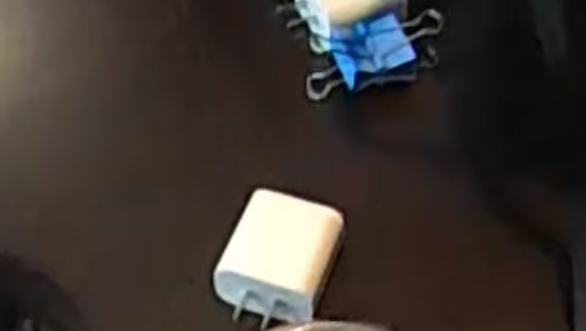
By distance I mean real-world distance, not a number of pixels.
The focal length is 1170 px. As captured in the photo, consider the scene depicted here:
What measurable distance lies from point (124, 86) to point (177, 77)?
32 mm

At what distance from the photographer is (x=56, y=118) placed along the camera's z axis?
0.667 meters

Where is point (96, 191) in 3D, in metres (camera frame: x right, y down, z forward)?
(-0.110, 0.014, 0.655)

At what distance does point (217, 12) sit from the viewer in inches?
25.65

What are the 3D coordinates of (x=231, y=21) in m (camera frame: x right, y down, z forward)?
(-0.034, -0.079, 0.648)

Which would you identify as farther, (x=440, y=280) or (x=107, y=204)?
(x=107, y=204)

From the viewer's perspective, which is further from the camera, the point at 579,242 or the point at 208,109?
the point at 208,109

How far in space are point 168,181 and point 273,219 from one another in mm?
141

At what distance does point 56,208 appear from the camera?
657 mm

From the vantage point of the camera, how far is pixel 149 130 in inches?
25.69

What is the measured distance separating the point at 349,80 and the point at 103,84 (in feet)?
0.536

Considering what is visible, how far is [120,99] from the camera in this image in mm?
660

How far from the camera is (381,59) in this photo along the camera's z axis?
575mm

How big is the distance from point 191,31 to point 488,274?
240 millimetres

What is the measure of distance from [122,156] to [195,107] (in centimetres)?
4.9

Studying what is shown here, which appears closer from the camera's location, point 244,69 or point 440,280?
point 440,280

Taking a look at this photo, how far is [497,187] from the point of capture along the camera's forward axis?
51.8cm

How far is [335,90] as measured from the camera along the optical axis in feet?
1.930

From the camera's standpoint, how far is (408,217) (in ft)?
1.735

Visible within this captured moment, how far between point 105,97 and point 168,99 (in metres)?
0.038

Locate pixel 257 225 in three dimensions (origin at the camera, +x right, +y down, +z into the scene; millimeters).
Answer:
(-16, 26, 520)
